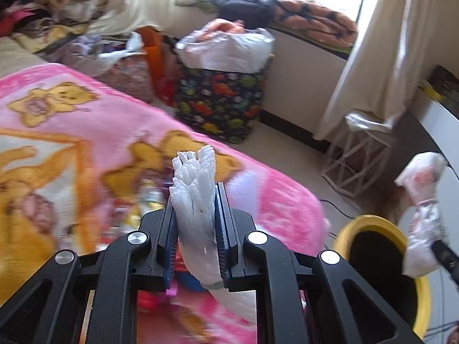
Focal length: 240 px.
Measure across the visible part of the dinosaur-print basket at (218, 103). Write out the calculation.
Actual size ~ 50.5 cm
Opposite edges: (175, 95), (263, 99)
Size in pixels = sqrt((263 - 175)**2 + (99 - 95)**2) = 88 px
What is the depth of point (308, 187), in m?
1.163
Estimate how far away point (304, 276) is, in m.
0.060
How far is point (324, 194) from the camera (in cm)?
113.7
